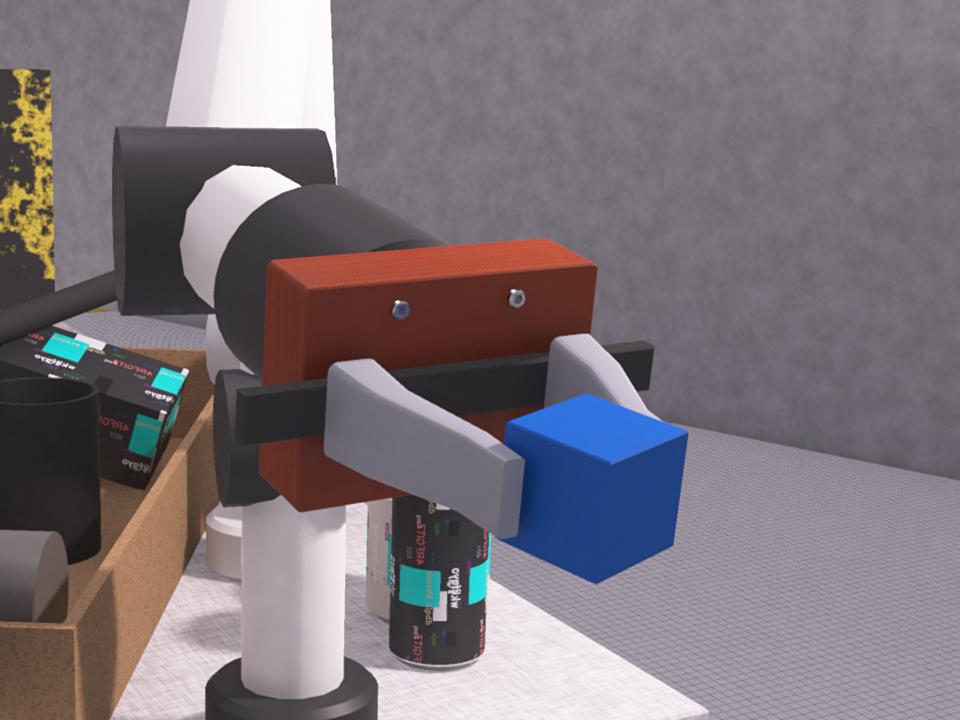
**Give me the range from the camera to the mug at pixel (52,461). Use a full sentence.**
The mug at pixel (52,461) has a depth from the camera of 101.8 cm.

**Of point (358,167) and the block at pixel (596,485), which one is farther from the camera? Use a full sentence.**
Looking at the block at pixel (596,485) and point (358,167), the one further back is point (358,167).

**quick check: point (574,318) or point (125,336) closer to cam? Use a full sentence.**
The nearer to the camera, of point (574,318) and point (125,336), is point (574,318).

**How far off is point (501,564) from whoever took this picture? Use a full sentence.**
Looking through the camera, point (501,564) is about 322.7 cm away.

**Depth-wise, which is further back, point (211,339) or point (859,268)? Use a full sentence.**
Of point (211,339) and point (859,268), the one farther from the camera is point (859,268).

**Can you estimate how far the mug at pixel (52,461) is from the block at pixel (596,485)? Use a full sentence.**
The segment joining the block at pixel (596,485) and the mug at pixel (52,461) has a length of 71.8 cm.

**depth from camera for point (310,498)
Use a full sentence.**
In camera coordinates, point (310,498) has a depth of 42.4 cm.

